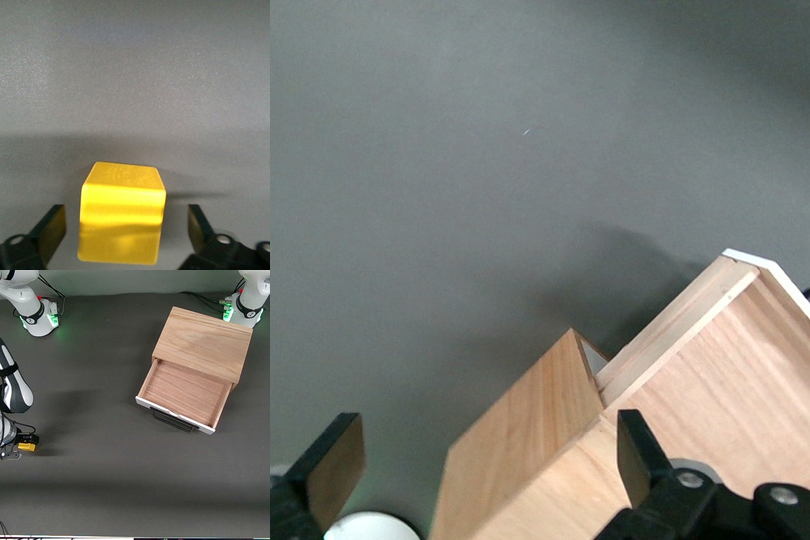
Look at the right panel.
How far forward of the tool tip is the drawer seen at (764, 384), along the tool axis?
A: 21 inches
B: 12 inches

B: 12 inches

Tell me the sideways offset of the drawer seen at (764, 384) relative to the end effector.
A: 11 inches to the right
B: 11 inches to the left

A: 11 inches to the right

